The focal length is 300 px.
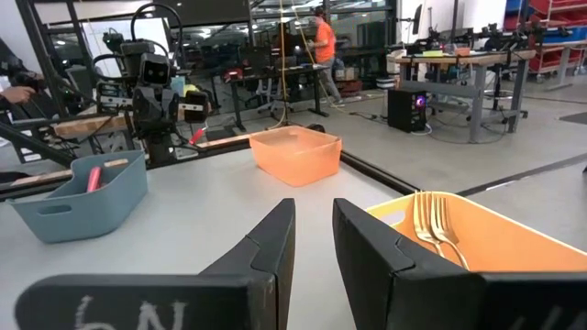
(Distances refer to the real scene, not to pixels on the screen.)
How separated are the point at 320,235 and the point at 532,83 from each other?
5195 mm

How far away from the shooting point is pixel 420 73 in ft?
9.92

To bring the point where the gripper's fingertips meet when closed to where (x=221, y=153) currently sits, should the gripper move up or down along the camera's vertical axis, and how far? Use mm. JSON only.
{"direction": "up", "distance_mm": 37}

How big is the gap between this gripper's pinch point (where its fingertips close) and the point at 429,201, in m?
0.24

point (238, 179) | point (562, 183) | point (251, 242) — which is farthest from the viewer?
point (562, 183)

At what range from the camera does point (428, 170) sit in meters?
2.25

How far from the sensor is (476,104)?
2470mm

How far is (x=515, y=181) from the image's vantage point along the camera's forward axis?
196.2 cm

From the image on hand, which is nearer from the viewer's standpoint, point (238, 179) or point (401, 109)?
point (238, 179)

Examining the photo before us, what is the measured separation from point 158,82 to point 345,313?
475 millimetres

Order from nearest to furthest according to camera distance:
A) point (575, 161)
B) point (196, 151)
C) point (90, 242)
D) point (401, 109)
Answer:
point (90, 242) → point (196, 151) → point (575, 161) → point (401, 109)

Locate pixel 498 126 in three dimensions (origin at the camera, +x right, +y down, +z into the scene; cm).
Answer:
(203.6, -35.2, 289.9)

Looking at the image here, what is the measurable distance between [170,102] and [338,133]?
2722 millimetres

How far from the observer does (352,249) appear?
8.4 centimetres

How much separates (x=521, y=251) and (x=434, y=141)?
272.7cm

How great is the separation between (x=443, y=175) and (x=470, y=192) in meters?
0.27

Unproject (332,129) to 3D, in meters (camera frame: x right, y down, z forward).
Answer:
(0.451, -0.355, 3.302)

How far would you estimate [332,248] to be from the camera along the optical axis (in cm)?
34.1

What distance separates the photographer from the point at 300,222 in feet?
1.30

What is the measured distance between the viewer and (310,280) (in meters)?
0.30

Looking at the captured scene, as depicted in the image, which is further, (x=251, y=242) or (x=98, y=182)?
(x=98, y=182)

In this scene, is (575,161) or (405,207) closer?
(405,207)

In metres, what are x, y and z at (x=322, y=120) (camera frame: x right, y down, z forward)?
(0.369, -0.498, 3.598)

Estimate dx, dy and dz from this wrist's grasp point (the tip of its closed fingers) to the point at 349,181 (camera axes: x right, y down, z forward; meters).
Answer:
(0.084, 0.013, 0.378)

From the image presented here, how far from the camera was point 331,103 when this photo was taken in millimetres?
4130

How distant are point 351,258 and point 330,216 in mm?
324

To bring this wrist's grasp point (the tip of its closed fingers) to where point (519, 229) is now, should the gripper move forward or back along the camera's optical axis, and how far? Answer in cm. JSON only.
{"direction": "forward", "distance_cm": 14.0}
